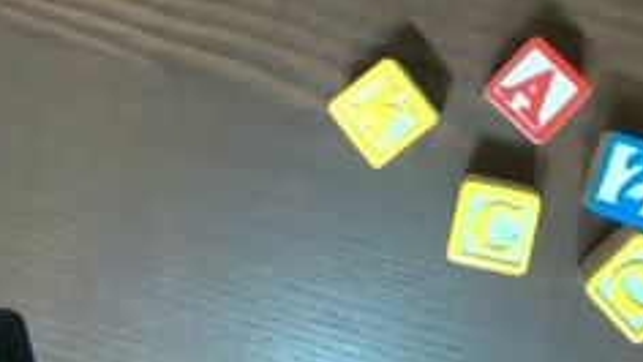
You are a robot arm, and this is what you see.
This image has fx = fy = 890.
> If the yellow cube at <382, 112> should be pushed toward the yellow block at <497, 208>, do the fingers go on its left or right side in the camera image?
left
> With y measured downward from the top of the image, whose center has the higher y number, the yellow cube at <382, 112> or the yellow block at <497, 208>?
the yellow block
> Tap the yellow block at <497, 208> on its left side, camera view. Does the yellow block at <497, 208> end up closer or farther, relative to the yellow cube at <382, 112>?
farther
